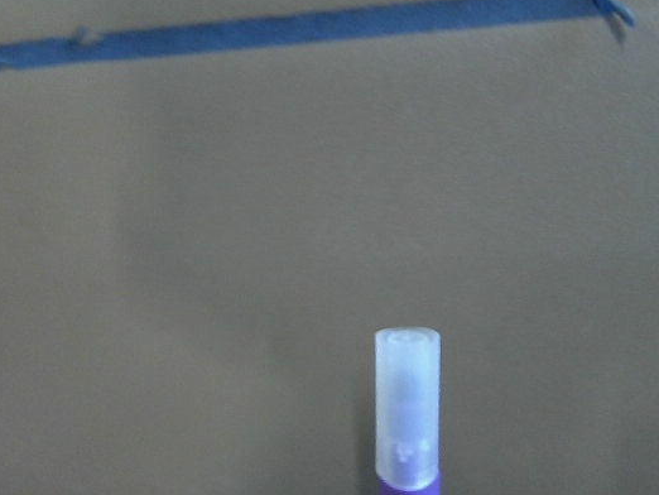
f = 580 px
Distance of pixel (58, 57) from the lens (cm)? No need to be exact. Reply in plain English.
In this image, the depth of pixel (58, 57) is roughly 22 cm.
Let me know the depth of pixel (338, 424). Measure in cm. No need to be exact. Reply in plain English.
In this image, the depth of pixel (338, 424) is roughly 21 cm.
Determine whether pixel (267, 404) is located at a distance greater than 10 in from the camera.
No
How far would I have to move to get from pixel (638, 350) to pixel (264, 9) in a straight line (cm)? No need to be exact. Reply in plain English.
Pixel (264, 9) lies at a distance from pixel (638, 350) of about 17 cm.
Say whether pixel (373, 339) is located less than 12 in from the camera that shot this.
Yes
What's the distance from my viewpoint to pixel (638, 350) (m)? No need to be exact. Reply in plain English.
Pixel (638, 350) sits 0.19 m from the camera.
